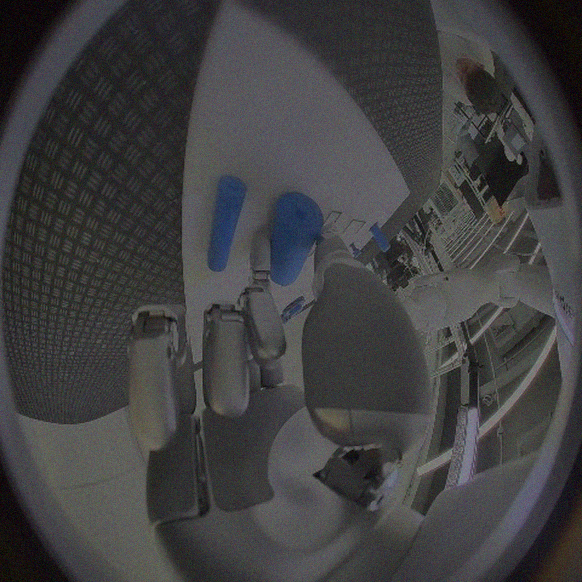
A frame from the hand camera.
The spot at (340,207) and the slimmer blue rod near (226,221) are 12.8 cm apart.
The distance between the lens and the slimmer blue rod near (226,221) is 7.8 cm.
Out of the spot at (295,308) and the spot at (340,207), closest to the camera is the spot at (340,207).
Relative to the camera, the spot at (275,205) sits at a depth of 11.2 cm.
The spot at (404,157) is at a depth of 15.0 cm.
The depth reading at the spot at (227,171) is 7.5 cm.
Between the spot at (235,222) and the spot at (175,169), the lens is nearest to the spot at (175,169).
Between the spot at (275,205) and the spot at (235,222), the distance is 4.0 cm.
